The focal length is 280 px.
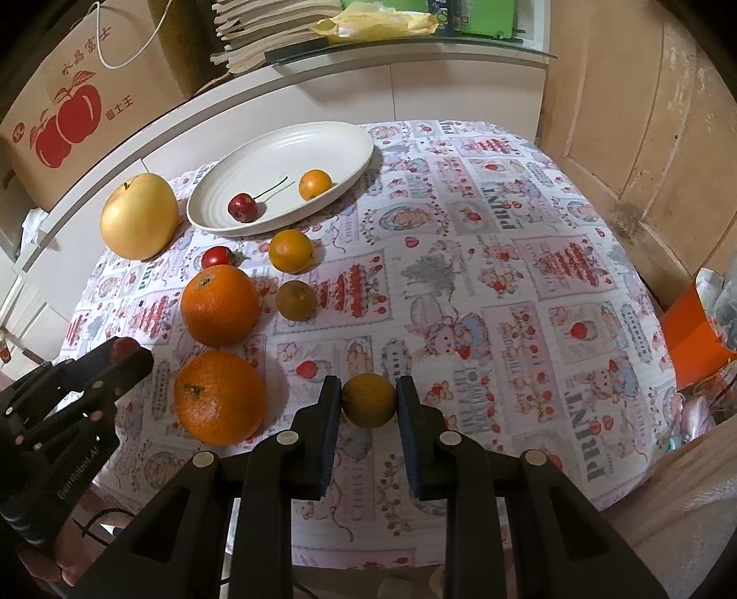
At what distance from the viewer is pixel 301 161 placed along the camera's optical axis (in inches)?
10.52

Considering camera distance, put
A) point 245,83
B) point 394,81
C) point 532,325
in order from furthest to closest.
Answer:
point 394,81
point 245,83
point 532,325

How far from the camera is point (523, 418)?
121 mm

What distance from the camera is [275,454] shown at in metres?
0.069

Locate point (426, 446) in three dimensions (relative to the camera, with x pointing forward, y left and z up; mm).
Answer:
(76, -17, -40)

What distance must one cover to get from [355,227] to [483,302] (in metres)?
0.109

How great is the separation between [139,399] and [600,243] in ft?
1.226

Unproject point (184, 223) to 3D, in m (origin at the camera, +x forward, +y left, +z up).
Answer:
(0.250, 0.200, 0.095)

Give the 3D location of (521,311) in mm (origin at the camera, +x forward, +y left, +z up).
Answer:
(150, -91, 0)

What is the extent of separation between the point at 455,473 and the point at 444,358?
0.272 ft

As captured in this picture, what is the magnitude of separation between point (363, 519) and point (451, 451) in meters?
0.068

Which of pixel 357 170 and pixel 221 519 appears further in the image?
pixel 357 170

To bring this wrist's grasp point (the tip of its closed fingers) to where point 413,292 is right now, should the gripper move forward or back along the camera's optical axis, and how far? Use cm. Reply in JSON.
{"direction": "forward", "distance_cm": 3.7}

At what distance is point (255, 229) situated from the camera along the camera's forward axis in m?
0.196

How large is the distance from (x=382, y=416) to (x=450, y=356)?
2.11 inches

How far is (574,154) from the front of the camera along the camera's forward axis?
1.920 feet

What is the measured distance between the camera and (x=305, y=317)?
16.3 centimetres

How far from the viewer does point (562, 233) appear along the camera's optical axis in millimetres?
175

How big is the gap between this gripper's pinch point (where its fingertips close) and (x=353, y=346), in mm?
33

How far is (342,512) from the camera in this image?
0.106m

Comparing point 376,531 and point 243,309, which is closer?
point 376,531

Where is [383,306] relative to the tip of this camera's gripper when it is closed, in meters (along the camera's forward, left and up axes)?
(0.036, -0.008, 0.039)

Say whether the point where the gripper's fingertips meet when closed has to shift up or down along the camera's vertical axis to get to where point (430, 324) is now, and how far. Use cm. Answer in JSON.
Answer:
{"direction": "up", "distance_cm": 2.9}

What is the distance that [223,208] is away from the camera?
244 mm

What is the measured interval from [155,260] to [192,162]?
224mm

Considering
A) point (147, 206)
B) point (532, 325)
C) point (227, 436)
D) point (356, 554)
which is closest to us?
point (356, 554)

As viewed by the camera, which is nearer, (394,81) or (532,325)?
(532,325)
